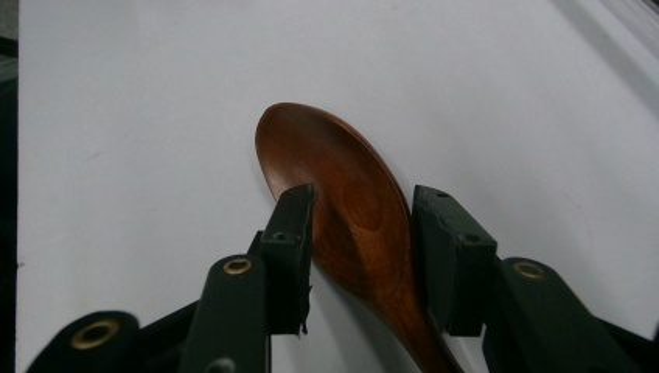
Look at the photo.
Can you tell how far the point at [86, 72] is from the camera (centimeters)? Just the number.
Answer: 15
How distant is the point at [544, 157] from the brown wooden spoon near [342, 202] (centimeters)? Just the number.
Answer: 8
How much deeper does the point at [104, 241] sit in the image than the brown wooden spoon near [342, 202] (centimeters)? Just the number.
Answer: 3
